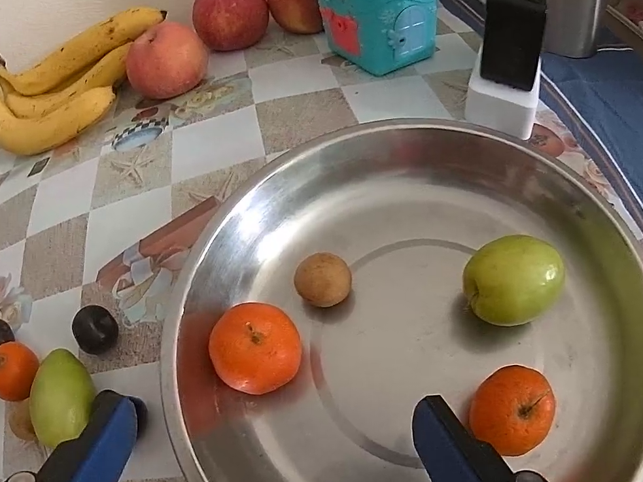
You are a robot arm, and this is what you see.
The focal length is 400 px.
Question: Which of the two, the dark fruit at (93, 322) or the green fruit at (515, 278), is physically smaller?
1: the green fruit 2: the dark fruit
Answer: 2

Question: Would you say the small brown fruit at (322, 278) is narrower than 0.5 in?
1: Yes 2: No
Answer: 2

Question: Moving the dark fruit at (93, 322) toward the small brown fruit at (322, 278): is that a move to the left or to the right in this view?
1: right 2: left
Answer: 1

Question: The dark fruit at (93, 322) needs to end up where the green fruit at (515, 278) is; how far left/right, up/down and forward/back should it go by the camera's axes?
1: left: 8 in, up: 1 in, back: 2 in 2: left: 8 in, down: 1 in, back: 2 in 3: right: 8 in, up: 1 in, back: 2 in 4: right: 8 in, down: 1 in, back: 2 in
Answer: 3

